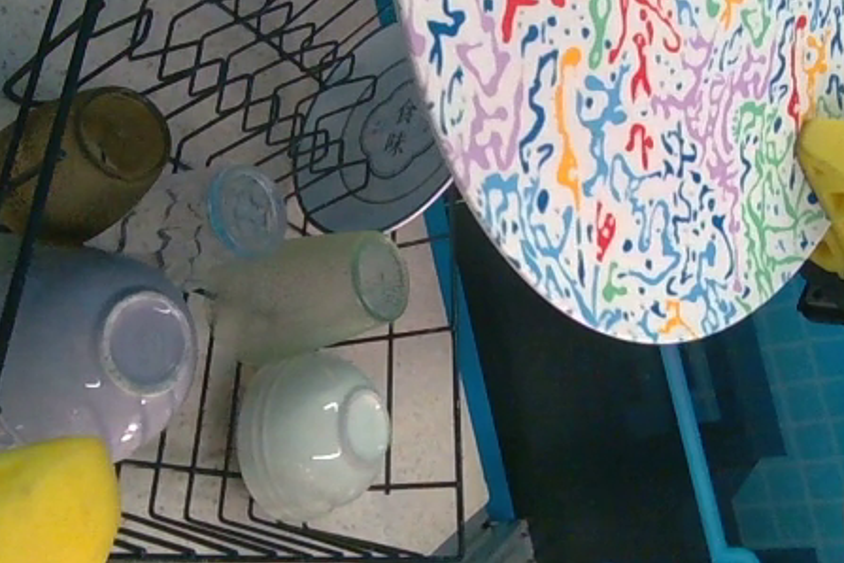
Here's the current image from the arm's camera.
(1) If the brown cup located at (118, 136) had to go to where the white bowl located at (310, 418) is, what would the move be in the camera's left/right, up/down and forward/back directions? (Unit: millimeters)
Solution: 70 right, 166 down and 109 forward
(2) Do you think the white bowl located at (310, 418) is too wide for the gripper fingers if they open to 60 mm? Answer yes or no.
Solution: yes
